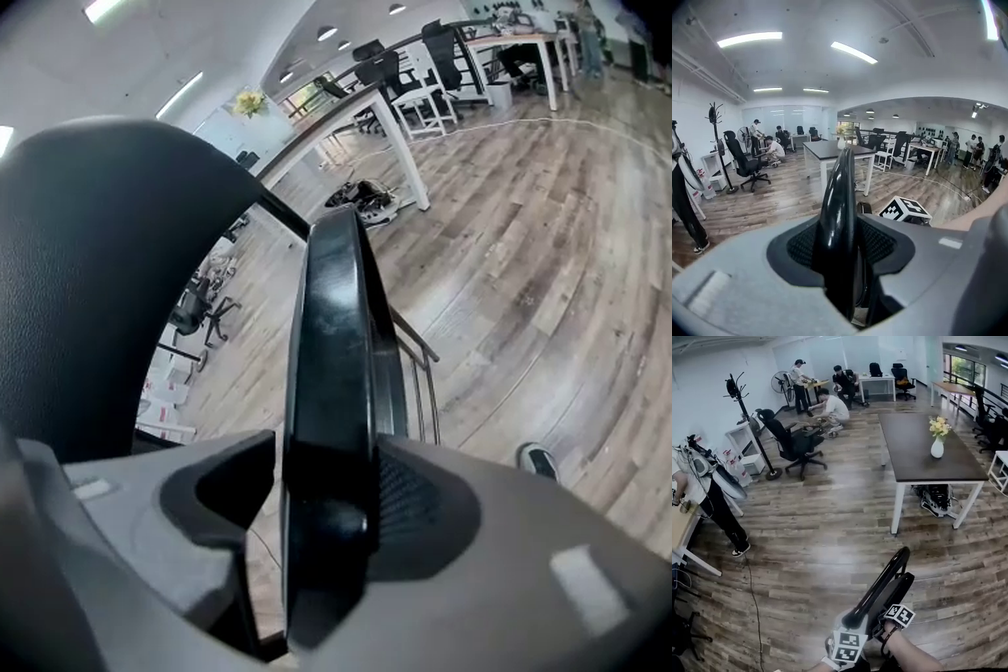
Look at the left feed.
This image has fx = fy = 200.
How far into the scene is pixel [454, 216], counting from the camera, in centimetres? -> Maybe 92.9 centimetres.
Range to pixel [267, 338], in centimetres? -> I'd estimate 147.8 centimetres.
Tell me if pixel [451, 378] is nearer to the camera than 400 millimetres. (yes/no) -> no
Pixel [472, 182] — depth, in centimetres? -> Close to 92.6 centimetres.
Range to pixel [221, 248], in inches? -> Close to 103.6 inches.
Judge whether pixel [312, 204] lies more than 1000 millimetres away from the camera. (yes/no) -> yes
